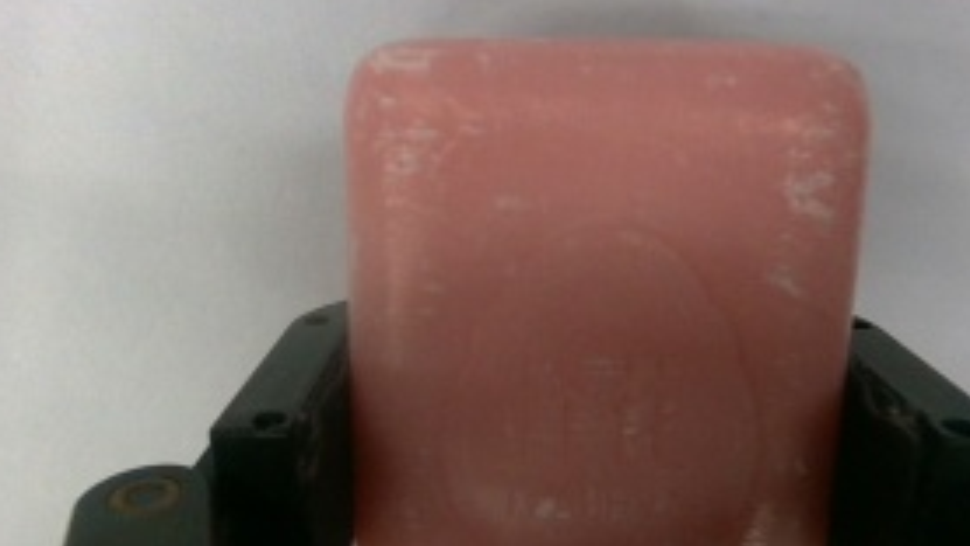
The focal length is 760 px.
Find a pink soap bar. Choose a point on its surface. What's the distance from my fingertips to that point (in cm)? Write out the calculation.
Where the fingertips would meet: at (559, 369), depth ≈ 11.2 cm
Pink soap bar: at (607, 187), depth ≈ 6.7 cm
Forward = object depth − fingertip depth = 6.7 − 11.2 = -4.5 cm
Right of the fingertips ≈ 0.1 cm
Down from the fingertips ≈ -1.9 cm
Distance = √(forward² + right² + down²) = √((-4.5)² + 0.1² + (-1.9)²) = 4.9 cm
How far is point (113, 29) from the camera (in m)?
0.11
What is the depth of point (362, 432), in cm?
7.5
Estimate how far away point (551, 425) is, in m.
0.07
